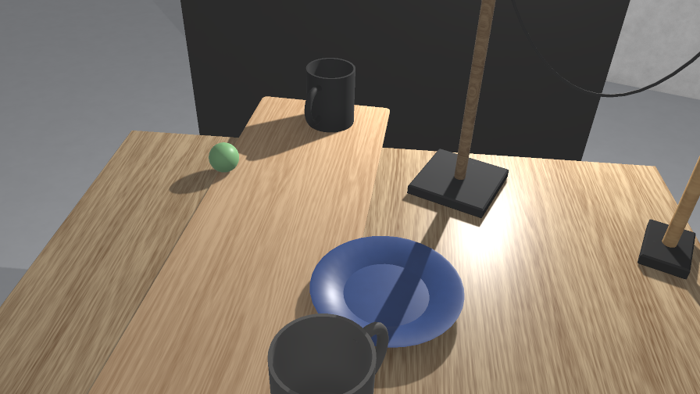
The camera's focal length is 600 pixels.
1. How far away does the mug near (326, 356) sit from the point where this was shot? [metres] Digits only.
0.502
2. Which is closer to where the photo was taken from, the plate near (389, 288) or the ball near (223, 157)?
plate
3. How far back from the spot at pixel (458, 315) is the spot at pixel (123, 137) along the optical axis? [metres] Digits only.
1.777
4. Which is closer to the camera if you compare the spot at pixel (495, 173) and the spot at pixel (334, 388)?
spot at pixel (334, 388)
5. Which one is farther, camera-wise: the spot at pixel (658, 252) or the spot at pixel (695, 217)?
spot at pixel (695, 217)
